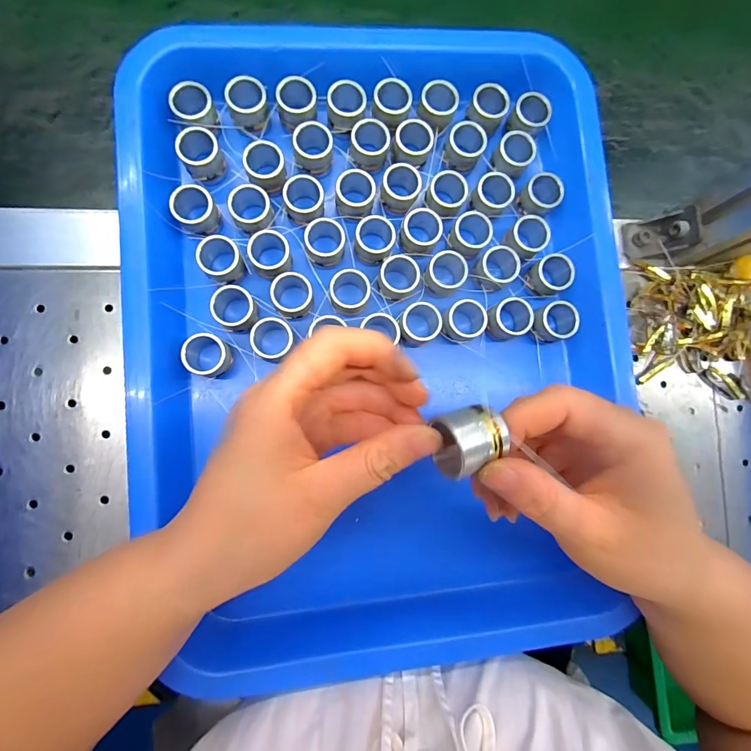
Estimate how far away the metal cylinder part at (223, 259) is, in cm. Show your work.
Endpoints: (195, 258), (243, 259)
Physical size ~ 2.9 cm
Size in pixels = sqrt((243 - 195)**2 + (259 - 258)**2) = 48 px
Focal length ~ 400 px
Distance = focal length * physical size / size in pixels = 400 * 2.9 / 48 = 24.2 cm
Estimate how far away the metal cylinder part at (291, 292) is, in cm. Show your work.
Endpoints: (291, 271), (291, 318)
Physical size ~ 2.9 cm
Size in pixels = 318 - 271 = 47 px
Distance = focal length * physical size / size in pixels = 400 * 2.9 / 47 = 24.7 cm
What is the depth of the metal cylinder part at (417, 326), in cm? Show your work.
Endpoints: (419, 301), (419, 345)
Physical size ~ 2.8 cm
Size in pixels = 345 - 301 = 44 px
Distance = focal length * physical size / size in pixels = 400 * 2.8 / 44 = 25.5 cm
